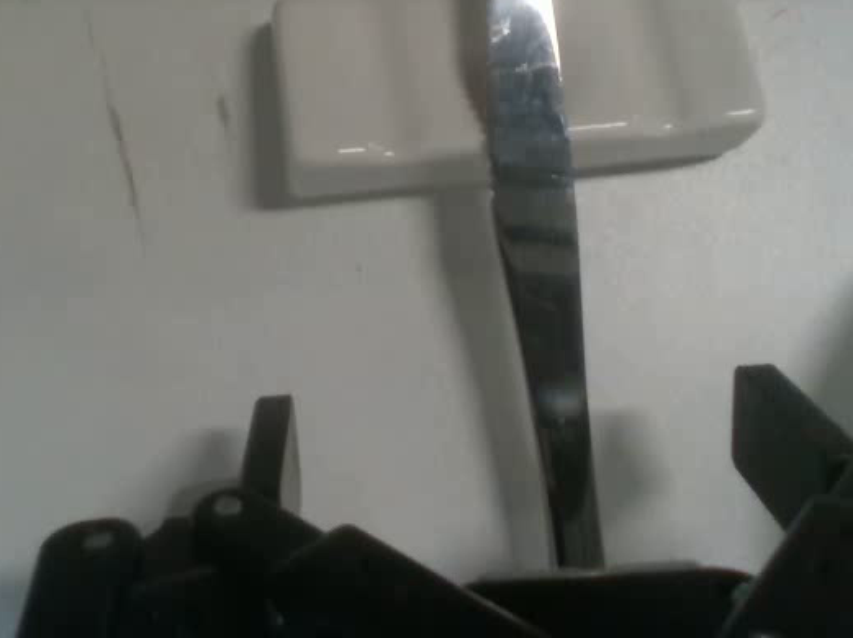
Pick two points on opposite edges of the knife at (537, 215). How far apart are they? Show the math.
Actual span ≈ 1.6 cm
Endpoints: (494, 219), (575, 212)
Span in pixels = √((575 − 494)² + (219 − 212)²) = 81 px
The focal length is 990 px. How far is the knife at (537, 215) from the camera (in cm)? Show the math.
Distance = focal length × actual span ÷ span in pixels = 990 × 1.6 ÷ 81 = 19.6 cm
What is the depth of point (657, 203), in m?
0.216
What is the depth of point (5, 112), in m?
0.208
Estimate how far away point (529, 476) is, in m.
0.201
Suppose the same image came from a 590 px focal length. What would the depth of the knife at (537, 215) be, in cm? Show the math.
Distance = focal length × actual span ÷ span in pixels = 590 × 1.6 ÷ 81 = 11.7 cm
